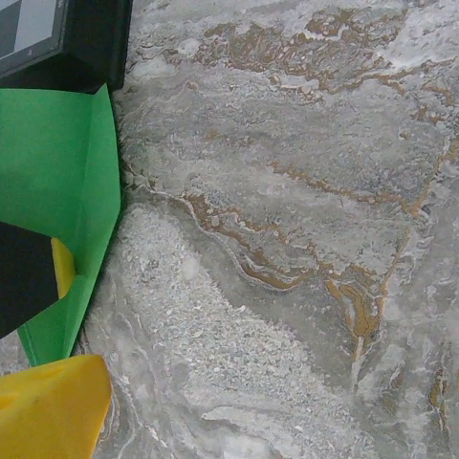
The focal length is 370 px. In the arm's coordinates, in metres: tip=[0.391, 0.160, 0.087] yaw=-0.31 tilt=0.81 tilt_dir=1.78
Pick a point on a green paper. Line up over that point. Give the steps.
Green paper: at (41, 163)
Going straight down, the gripper lands at: (363, 351)
Offset right in the picture ≈ -0.183 m
Offset up in the picture ≈ 0.109 m
Picture right, in the arm's axes = (cos(yaw), sin(yaw)) = (cos(-0.31), sin(-0.31)) = (0.952, -0.305)
Picture up, in the arm's axes = (-sin(yaw), cos(yaw)) = (0.305, 0.952)
Move = offset right * picture right + offset up * picture up = -0.183 * (0.952, -0.305) + 0.109 * (0.305, 0.952) = (-0.141, 0.160) m
New position = tip + move = (0.391, 0.160) + (-0.141, 0.160) = (0.250, 0.320) m
Distance to move = sqrt((-0.141)^2 + 0.160^2) = 0.213 m
Lined up before the move (within 0.02 m)? 0.213 >= 0.02, so no
